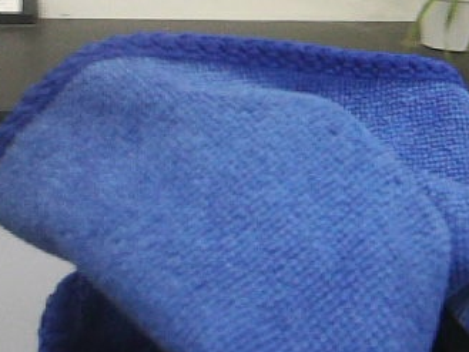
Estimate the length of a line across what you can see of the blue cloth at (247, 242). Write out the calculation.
True size ≈ 7.6 cm
Endpoints: (6, 119), (435, 338)
Size in the image = √((435 - 6)² + (338 - 119)²) = 482 px
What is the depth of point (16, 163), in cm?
11.1
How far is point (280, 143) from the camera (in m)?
0.102
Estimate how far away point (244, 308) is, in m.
0.090
